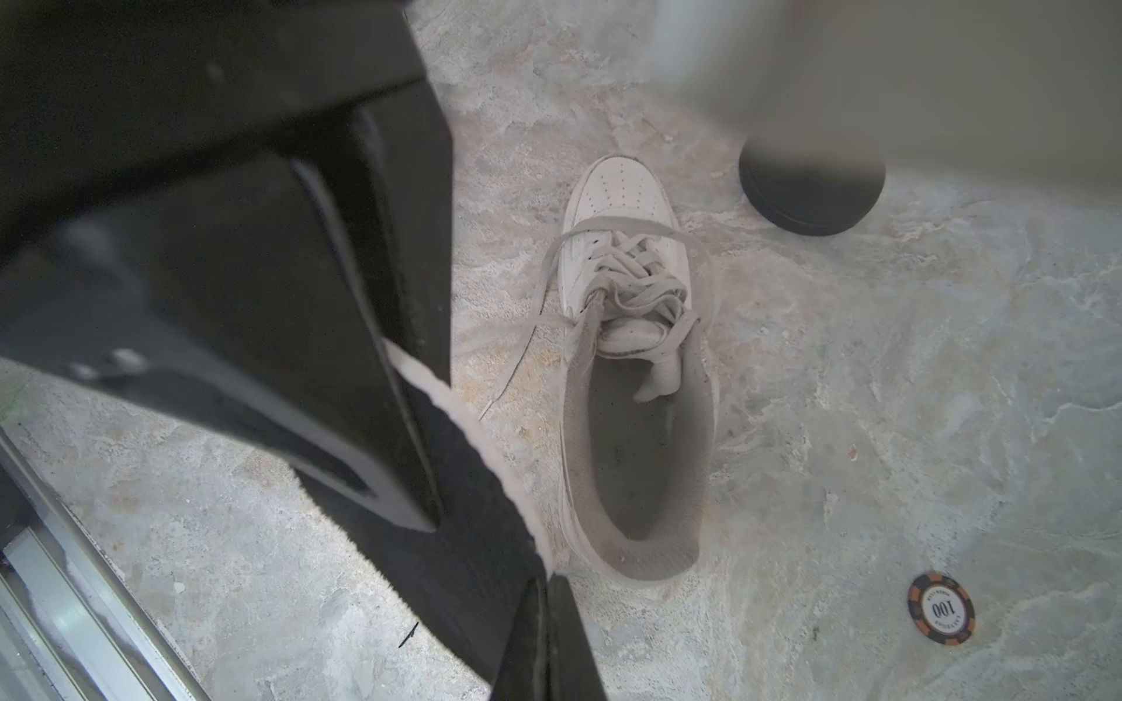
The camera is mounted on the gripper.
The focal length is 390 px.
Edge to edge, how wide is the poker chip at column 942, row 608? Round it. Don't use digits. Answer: Four centimetres
